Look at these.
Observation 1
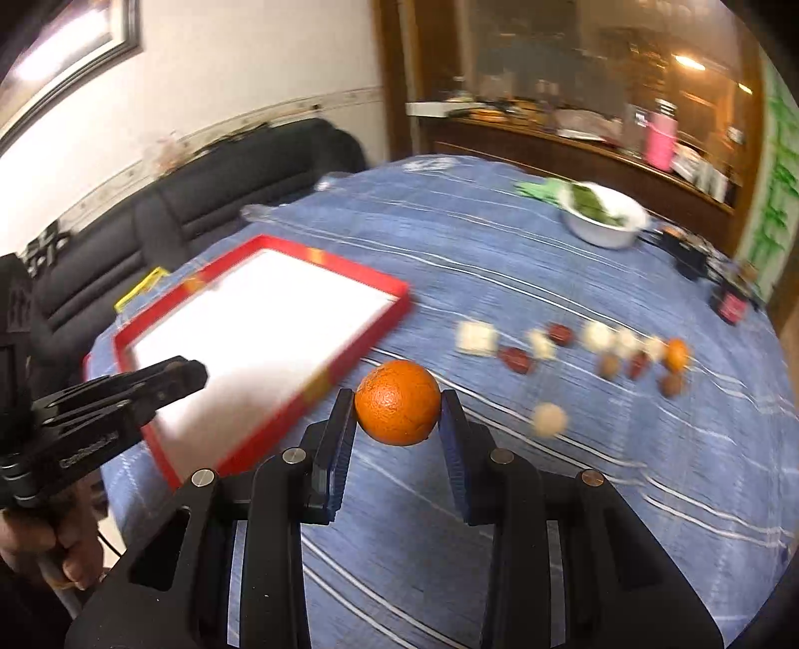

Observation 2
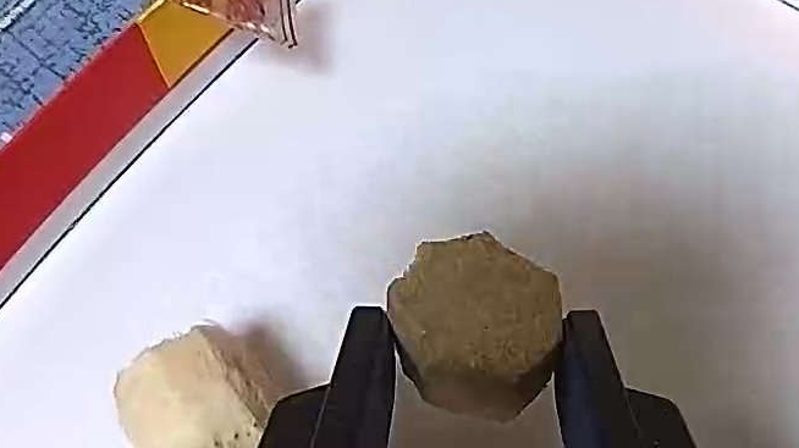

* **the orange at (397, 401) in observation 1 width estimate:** 0.03 m
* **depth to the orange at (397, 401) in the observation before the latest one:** 0.10 m
